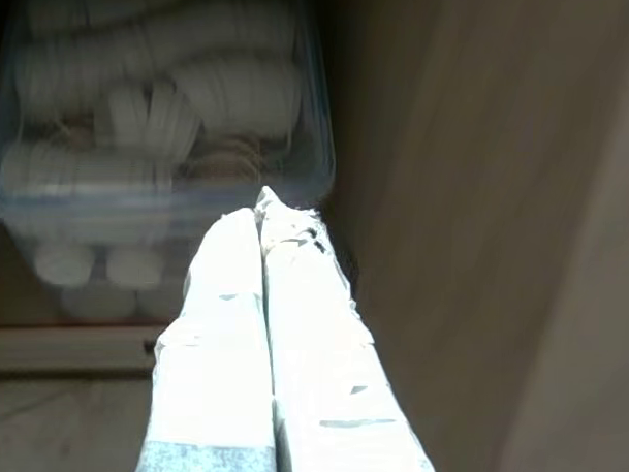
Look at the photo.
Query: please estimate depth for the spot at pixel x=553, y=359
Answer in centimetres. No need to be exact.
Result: 31 centimetres
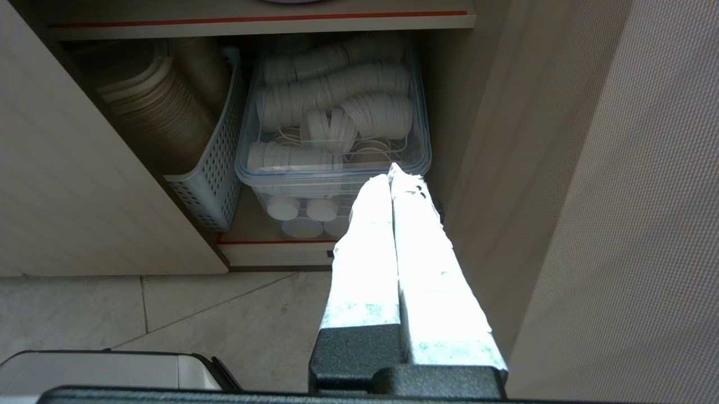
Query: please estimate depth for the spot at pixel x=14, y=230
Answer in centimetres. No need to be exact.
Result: 58 centimetres
